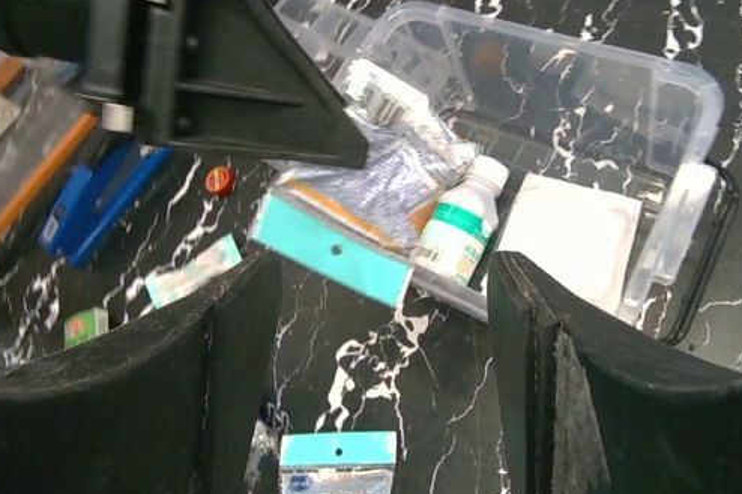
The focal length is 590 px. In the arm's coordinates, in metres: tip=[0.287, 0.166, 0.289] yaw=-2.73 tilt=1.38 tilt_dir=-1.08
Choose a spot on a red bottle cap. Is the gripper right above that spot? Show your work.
Red bottle cap: pixel (220, 182)
Going straight down, the gripper lands at: (538, 405)
Gap right in the image ≈ -0.257 m
Gap up in the image ≈ 0.198 m
Image right, in the arm's axes = (cos(yaw), sin(yaw)) = (cos(-2.73), sin(-2.73)) = (-0.916, -0.400)
Image up, in the arm's axes = (-sin(yaw), cos(yaw)) = (0.400, -0.916)
Move = gap right × image right + gap up × image up = -0.257 × (-0.916, -0.400) + 0.198 × (0.400, -0.916) = (0.315, -0.079) m
Target = tip + move = (0.287, 0.166) + (0.315, -0.079) = (0.602, 0.087) m
Length of the move = √(0.315² + (-0.079)²) = 0.325 m
Lined up (within 0.02 m)? 0.325 ≥ 0.02, so no
